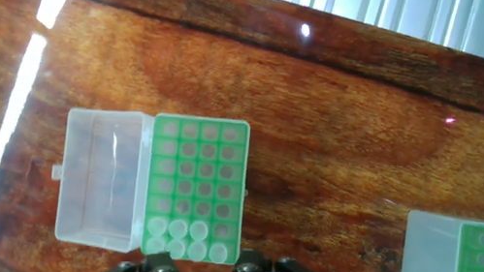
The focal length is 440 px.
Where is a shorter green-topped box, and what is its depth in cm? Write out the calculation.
Location: (201, 144)
Opposite edges: (189, 259), (203, 117)
Span in pixels = sqrt((203 - 189)**2 + (259 - 117)**2) = 143 px
Real span ~ 12.2 cm
Depth = focal length * real span / span in pixels = 440 * 12.2 / 143 = 37.5 cm
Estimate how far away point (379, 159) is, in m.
0.513
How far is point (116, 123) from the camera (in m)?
0.471
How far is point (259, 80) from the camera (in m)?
0.521
